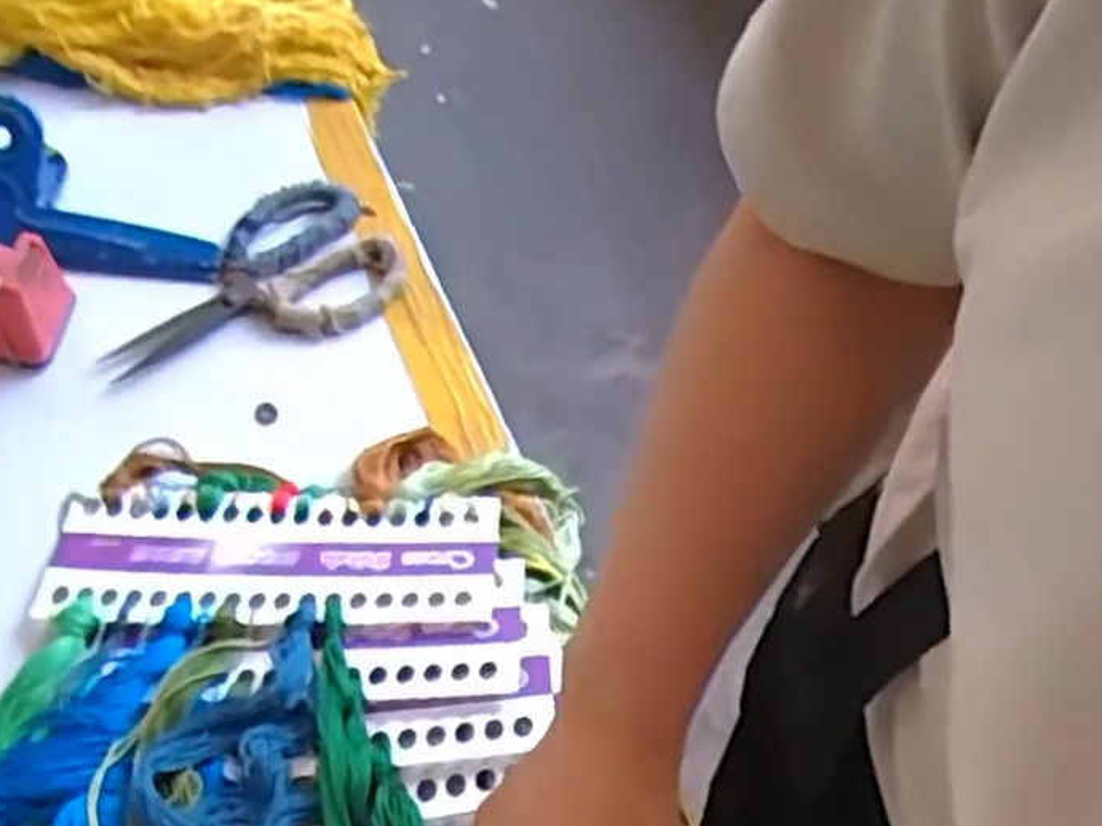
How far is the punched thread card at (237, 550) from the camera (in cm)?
57.8
